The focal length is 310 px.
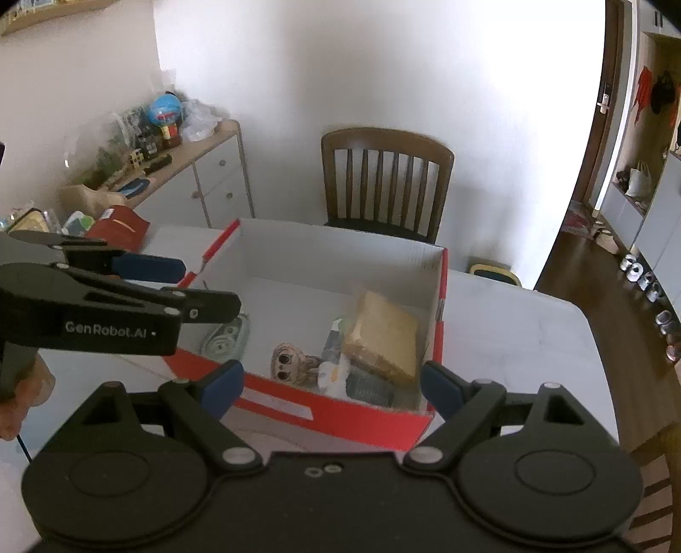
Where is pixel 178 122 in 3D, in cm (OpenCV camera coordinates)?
(-57.5, -61.9, 95.0)

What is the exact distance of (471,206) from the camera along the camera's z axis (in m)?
1.058

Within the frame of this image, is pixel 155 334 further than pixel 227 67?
No

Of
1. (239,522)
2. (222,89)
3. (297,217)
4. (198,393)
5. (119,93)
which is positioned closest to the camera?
(239,522)

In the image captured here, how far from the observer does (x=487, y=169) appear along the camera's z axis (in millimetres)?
944

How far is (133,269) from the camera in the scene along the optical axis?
7.53 inches

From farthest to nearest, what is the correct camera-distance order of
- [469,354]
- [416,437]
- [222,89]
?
1. [222,89]
2. [469,354]
3. [416,437]

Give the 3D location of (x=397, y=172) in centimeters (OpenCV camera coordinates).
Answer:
(22.0, -41.0, 103.2)

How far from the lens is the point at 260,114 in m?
1.011

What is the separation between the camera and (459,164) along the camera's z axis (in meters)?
0.967

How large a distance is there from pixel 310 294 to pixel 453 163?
0.816 m

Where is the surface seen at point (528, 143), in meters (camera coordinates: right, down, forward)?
(0.648, -0.489, 0.827)

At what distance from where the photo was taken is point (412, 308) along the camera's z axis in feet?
1.359

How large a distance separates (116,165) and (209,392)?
101.6 centimetres

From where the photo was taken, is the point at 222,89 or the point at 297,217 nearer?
the point at 222,89

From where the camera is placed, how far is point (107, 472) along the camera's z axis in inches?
1.62

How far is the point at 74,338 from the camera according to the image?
0.079m

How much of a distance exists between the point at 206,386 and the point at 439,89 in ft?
3.411

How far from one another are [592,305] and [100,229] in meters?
2.219

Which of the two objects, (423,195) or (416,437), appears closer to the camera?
(416,437)

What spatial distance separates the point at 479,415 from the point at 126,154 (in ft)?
3.681

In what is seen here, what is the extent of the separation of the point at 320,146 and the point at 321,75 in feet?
0.870

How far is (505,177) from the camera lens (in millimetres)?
940
